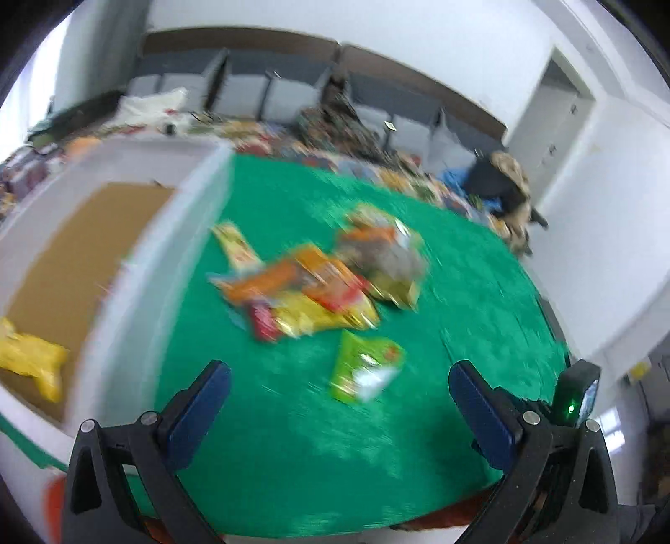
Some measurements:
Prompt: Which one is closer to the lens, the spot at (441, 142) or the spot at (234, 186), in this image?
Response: spot at (234, 186)

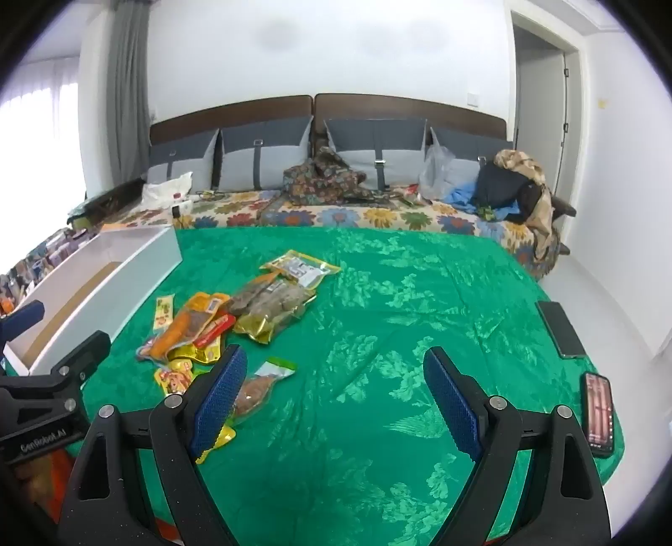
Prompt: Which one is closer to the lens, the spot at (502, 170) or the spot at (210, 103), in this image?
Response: spot at (502, 170)

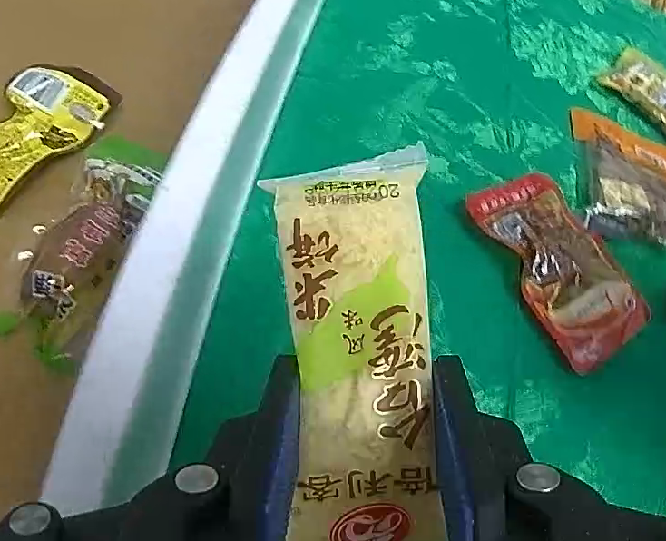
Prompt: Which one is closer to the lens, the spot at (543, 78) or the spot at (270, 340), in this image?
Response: spot at (270, 340)

